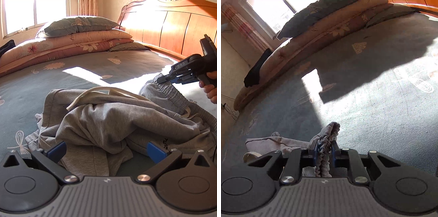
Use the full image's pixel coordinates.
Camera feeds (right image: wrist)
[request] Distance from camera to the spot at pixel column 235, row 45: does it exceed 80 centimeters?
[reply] Yes
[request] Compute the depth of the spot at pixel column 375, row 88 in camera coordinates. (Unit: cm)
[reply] 29.1 centimeters
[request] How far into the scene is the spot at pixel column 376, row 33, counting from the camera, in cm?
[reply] 51.7 centimeters
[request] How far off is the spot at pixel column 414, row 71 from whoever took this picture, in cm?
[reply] 25.0 centimeters
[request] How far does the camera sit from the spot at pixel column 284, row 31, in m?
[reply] 0.682 meters
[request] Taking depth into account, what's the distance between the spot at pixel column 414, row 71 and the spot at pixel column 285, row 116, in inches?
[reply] 17.8 inches
